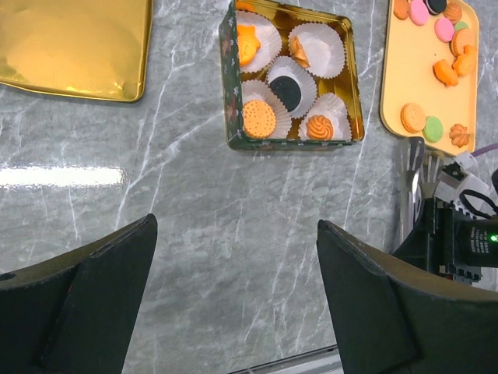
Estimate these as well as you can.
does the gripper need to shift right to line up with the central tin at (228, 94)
No.
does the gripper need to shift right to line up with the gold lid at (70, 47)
No.
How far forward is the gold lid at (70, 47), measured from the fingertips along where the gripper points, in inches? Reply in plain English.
The gold lid at (70, 47): 9.2in.
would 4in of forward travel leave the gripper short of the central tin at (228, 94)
Yes.
